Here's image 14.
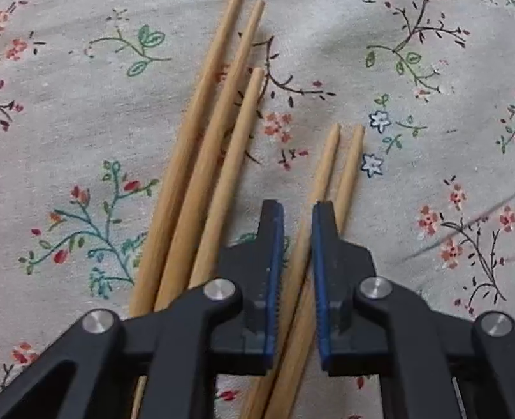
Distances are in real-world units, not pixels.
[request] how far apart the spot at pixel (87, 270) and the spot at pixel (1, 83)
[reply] Around 0.079 m
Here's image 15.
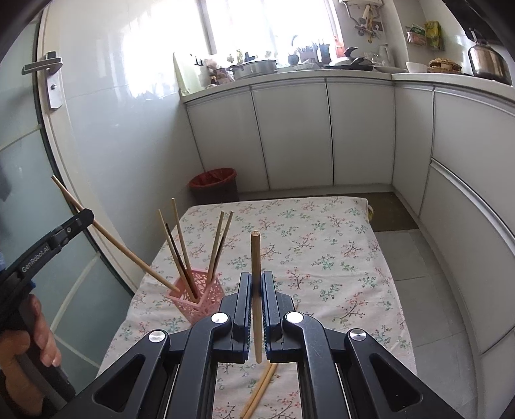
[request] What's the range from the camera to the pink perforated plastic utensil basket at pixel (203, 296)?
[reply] Around 0.292 m
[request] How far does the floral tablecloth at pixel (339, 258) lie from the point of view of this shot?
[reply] Around 0.428 m
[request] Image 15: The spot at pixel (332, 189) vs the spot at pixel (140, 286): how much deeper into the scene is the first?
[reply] Around 0.755 m
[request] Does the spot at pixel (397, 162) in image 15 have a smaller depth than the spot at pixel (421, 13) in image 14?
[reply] No
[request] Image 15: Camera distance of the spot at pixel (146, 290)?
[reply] Around 0.439 m
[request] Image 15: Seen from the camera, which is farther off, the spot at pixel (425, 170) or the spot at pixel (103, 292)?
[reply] The spot at pixel (425, 170)
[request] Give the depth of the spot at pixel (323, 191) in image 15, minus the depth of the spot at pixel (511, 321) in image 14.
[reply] 1.155 m
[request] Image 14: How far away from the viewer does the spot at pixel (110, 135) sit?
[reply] Around 0.130 m
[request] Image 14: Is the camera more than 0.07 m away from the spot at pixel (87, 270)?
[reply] Yes
